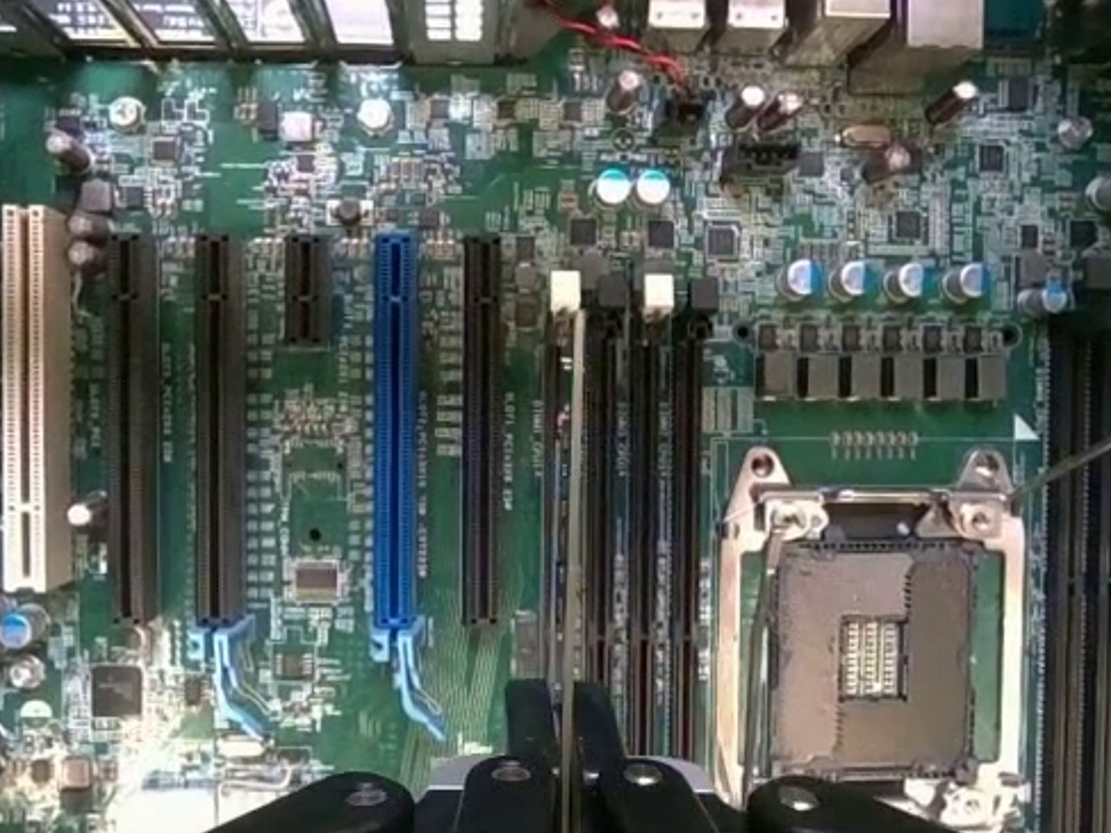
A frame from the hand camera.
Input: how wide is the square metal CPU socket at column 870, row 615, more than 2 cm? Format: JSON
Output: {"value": true}
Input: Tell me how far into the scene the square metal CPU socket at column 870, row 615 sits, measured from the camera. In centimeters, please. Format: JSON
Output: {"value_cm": 21.6}
